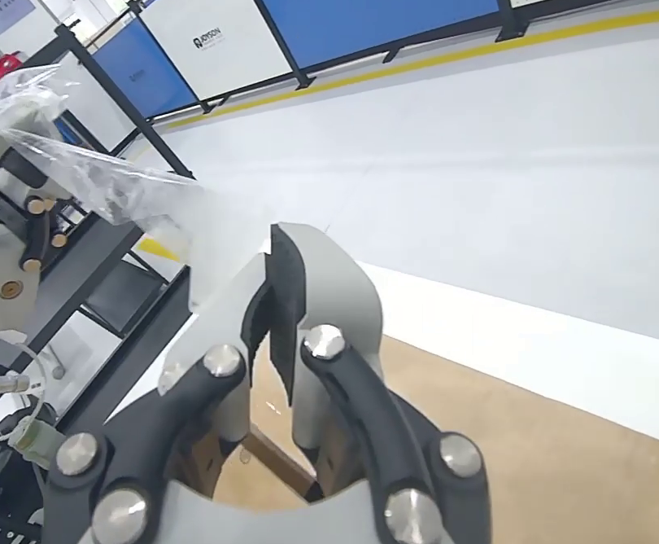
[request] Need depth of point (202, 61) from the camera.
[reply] 116.6 inches
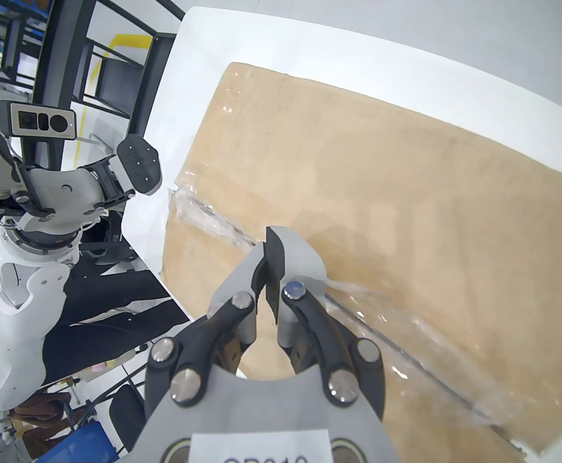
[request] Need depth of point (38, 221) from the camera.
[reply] 7.2 inches
